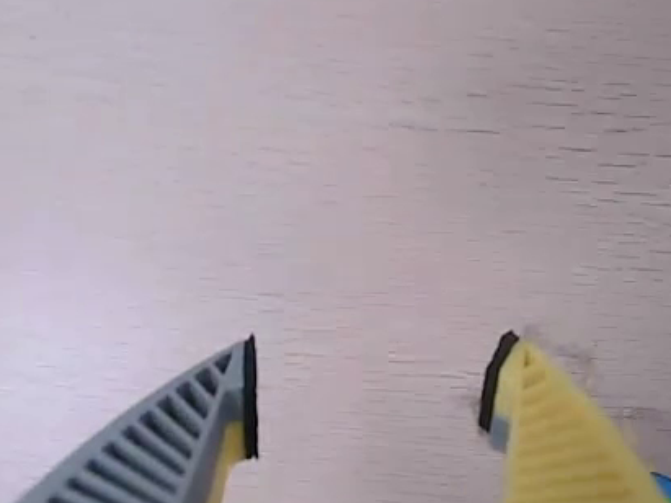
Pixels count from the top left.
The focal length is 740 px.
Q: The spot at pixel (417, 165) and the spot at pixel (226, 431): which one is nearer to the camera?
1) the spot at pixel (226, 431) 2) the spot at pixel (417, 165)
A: 1)
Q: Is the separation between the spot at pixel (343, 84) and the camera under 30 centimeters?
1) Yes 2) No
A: 1)
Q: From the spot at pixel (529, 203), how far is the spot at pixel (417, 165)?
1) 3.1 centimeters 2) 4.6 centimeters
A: 1)
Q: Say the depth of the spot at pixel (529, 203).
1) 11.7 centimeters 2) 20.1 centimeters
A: 2)
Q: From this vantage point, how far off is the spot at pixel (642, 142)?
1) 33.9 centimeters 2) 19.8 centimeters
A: 2)
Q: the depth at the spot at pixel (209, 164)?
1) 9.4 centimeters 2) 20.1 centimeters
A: 2)
